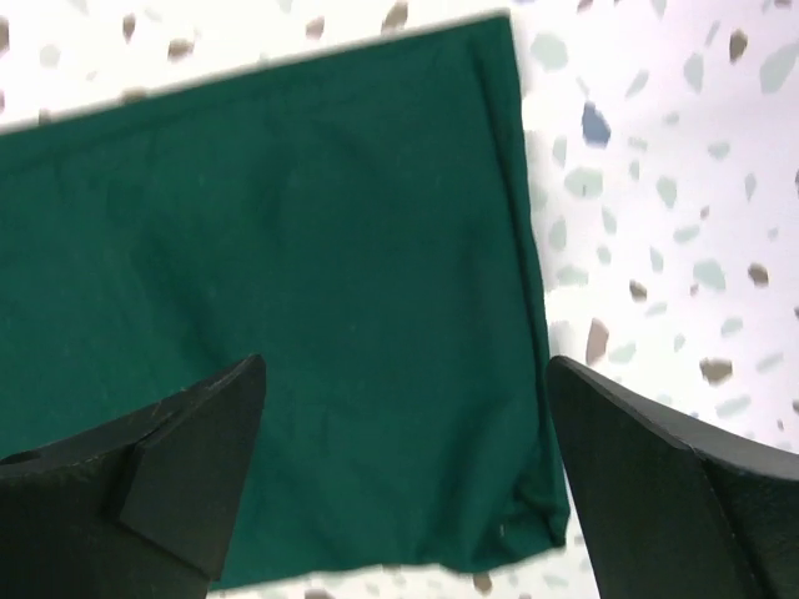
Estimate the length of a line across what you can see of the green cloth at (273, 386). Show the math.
Physical size ≈ 30.0 cm
Edges: (237, 76), (295, 575)
Size in the image = √((295 − 237)² + (575 − 76)²) = 502 px
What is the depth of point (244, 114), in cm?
23.9
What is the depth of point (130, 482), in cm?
7.8
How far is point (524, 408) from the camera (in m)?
0.260
